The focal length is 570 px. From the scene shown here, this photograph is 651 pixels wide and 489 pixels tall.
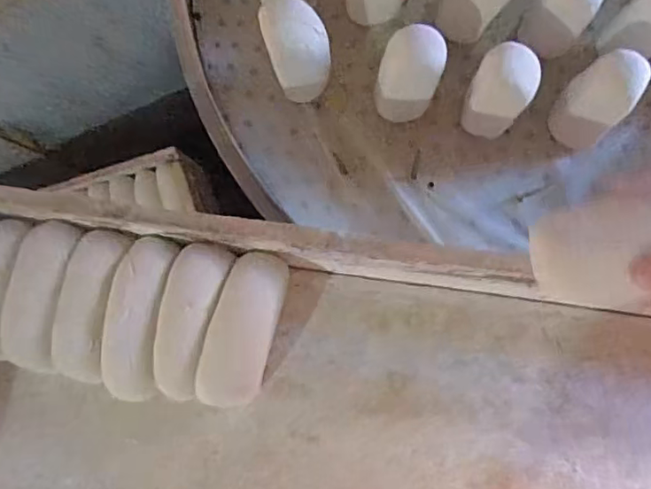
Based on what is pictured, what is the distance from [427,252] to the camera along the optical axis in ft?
1.148

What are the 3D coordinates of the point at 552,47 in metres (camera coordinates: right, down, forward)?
(0.172, -0.149, 0.427)

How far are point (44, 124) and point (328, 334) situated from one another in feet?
2.697

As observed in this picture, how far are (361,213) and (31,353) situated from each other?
0.843 feet

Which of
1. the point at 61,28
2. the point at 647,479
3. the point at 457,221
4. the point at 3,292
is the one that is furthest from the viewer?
the point at 61,28

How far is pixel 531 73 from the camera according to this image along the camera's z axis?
0.389 metres

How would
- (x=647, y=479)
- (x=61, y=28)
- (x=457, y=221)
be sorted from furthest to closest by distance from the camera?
(x=61, y=28) → (x=457, y=221) → (x=647, y=479)

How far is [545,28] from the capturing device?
1.385 feet

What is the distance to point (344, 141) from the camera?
0.480 meters

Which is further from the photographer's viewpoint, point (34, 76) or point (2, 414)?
point (34, 76)

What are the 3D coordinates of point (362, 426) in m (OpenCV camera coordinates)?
(0.025, 0.120, 0.370)

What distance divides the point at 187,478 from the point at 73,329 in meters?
0.121

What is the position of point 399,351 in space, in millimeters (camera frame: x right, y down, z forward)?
(50, 71, 377)

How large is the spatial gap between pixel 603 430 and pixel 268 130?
1.102 ft

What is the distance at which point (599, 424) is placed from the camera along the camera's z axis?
352mm

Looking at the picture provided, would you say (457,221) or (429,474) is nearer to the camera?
(429,474)

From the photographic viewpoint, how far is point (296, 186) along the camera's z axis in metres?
0.483

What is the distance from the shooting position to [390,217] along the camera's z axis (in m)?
0.468

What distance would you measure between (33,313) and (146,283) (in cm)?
7.6

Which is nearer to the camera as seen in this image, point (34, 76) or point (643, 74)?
point (643, 74)

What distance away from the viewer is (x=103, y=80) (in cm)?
102.4

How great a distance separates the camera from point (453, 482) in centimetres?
35.2

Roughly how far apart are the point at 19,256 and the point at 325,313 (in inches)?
7.92
